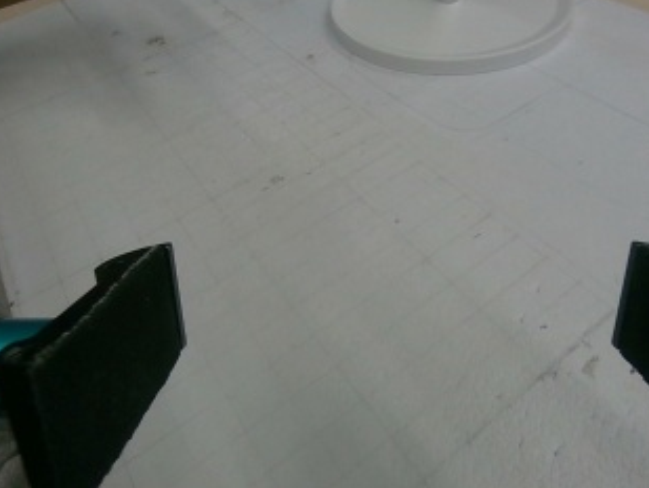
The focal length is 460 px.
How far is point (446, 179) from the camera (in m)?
0.275
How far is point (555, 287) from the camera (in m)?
0.223
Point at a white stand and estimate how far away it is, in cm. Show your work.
Position in the image: (442, 32)
Endpoints: (337, 31), (563, 31)
Span in the image = 563 - 337 = 226 px
True span: about 17.9 cm
Depth = focal length * true span / span in the image = 460 * 17.9 / 226 = 36.4 cm
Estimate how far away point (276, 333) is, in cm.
22.1
